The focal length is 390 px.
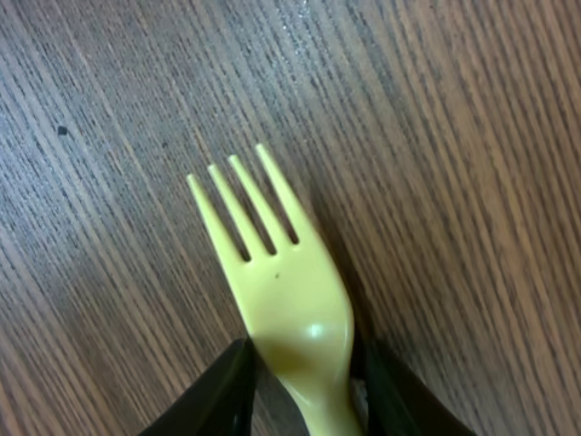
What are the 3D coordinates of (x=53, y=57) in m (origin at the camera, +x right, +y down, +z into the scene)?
(-0.057, -0.039, 0.097)

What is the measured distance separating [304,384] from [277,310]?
18 millimetres

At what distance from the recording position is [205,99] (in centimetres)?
9.6

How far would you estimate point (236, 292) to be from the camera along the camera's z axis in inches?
3.75

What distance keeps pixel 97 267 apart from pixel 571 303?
0.394 feet

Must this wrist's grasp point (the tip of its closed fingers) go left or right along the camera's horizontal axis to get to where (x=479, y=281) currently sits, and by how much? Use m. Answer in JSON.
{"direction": "right", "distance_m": 0.043}

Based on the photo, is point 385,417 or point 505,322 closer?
point 385,417

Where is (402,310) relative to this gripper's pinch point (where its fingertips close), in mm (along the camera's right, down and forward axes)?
(24, -11, 2)

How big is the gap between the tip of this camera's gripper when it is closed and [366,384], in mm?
17

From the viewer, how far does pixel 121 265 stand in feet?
0.33

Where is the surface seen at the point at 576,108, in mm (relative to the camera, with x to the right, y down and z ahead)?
(70, -27, 92)

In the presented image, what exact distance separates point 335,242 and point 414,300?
25mm

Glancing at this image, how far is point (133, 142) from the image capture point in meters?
0.10

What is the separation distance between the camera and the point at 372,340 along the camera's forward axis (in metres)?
0.10

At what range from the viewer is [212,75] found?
0.10 metres

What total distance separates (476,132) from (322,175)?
1.54 inches

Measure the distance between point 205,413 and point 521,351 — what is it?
0.265 feet

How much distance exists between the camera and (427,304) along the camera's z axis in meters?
0.10

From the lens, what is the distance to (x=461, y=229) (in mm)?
95

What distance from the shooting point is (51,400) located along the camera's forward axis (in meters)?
0.10

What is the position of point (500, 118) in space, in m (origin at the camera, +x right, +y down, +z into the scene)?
(0.051, -0.024, 0.093)

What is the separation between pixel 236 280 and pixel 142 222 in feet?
0.09

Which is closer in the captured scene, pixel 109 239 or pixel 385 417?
pixel 385 417

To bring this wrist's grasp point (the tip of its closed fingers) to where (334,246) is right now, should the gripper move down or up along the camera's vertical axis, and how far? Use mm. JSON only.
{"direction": "up", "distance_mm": 27}

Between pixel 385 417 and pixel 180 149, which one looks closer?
pixel 385 417
